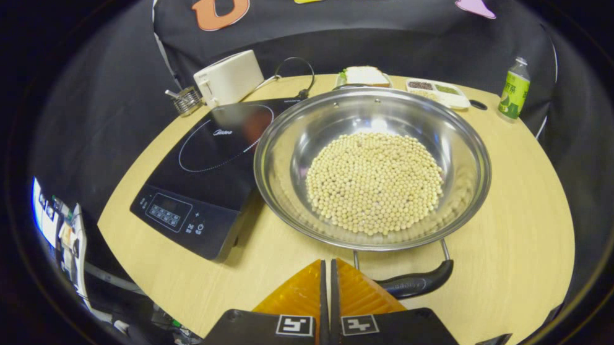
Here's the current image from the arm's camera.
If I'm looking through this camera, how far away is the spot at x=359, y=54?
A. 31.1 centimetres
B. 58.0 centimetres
B
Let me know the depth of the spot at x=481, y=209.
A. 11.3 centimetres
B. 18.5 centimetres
B
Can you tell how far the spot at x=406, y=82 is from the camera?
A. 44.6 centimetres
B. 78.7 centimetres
A
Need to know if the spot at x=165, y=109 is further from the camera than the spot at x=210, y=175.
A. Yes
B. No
A
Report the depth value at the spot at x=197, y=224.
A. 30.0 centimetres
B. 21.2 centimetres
B
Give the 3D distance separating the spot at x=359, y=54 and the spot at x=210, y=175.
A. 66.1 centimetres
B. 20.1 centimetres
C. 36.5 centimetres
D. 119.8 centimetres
A
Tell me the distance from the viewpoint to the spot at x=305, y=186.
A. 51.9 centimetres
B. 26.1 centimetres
B
